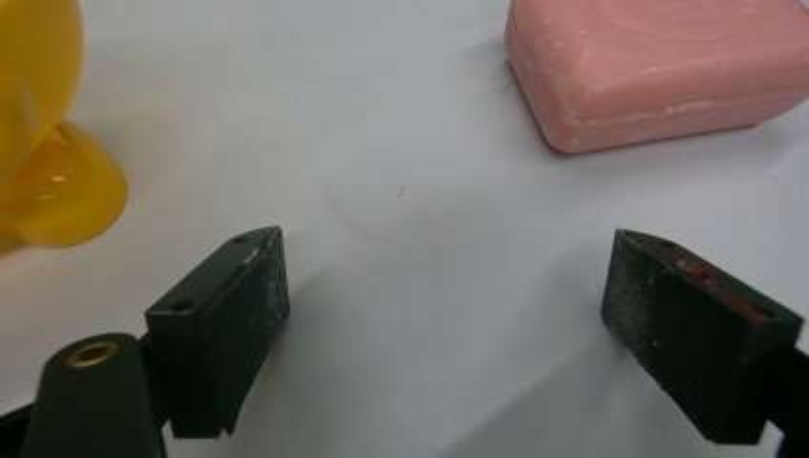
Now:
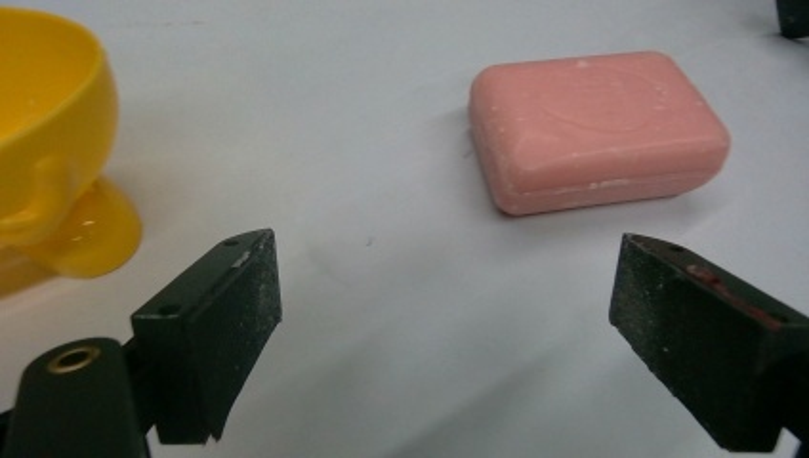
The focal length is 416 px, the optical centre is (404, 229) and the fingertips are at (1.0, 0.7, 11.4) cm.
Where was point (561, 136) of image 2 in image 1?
[633, 48]
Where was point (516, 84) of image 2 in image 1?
out of view
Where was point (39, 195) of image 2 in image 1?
out of view
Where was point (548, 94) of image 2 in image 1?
[611, 2]
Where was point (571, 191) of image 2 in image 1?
[643, 118]
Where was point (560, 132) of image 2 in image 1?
[631, 44]
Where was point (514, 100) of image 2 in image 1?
[571, 9]
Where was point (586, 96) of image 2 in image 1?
[658, 2]
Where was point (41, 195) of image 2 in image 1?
out of view
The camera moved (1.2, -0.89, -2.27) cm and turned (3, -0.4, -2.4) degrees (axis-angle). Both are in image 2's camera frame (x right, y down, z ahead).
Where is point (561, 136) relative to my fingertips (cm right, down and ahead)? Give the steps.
Match in image 1: (633, 48)
Lens distortion: small
Without the rotation = (633, 48) rotated by (-3, 0.4, 2.4) degrees = (639, 82)
Disparity in x = 639 − 561 = 78 px
Pixels from centre = 639 − 404 = 235 px
Depth = (focal length × move right − pixels from centre × move ahead) / disparity = (416 × 1.2 − 235 × (-2.27)) / 78 = (499.2 − (-533.45)) / 78 = 1032.65 / 78 = 13.2 cm
Right of the camera = (x − centre x) × depth / focal length = (561 − 404) × 13.2 / 416 = 5.0 cm
Down from the camera = (y − centre y) × depth / focal length = (136 − 229) × 13.2 / 416 = -3.0 cm
From the fingertips = (right, down, depth) − fingertips = (5.0, -3.0, 13.2) − (1.0, 0.7, 11.4) = (4.0, -3.7, 1.8) cm
Is that point where the fingertips would close? no
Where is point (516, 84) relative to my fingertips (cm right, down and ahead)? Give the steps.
Match in image 1: out of view, so can't triangulate
Depth by eye ≈ 14.2 cm
Right of the camera = (x − centre x) × depth / focal length = (516 − 404) × 14.2 / 416 = 3.8 cm
Down from the camera = (y − centre y) × depth / focal length = (84 − 229) × 14.2 / 416 = -4.9 cm
From the fingertips = (right, down, depth) − fingertips = (3.8, -4.9, 14.2) − (1.0, 0.7, 11.4) = (2.8, -5.6, 2.8) cm
Is that point where the fingertips would close? no
